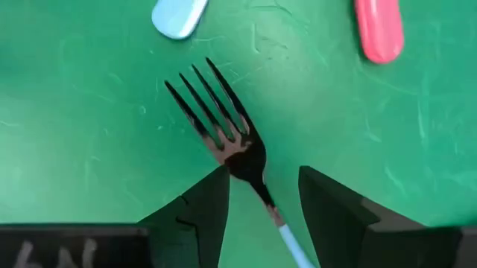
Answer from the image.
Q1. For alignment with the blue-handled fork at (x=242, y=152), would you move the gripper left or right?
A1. left

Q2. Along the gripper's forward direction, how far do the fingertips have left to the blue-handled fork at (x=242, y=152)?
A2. 0.019m

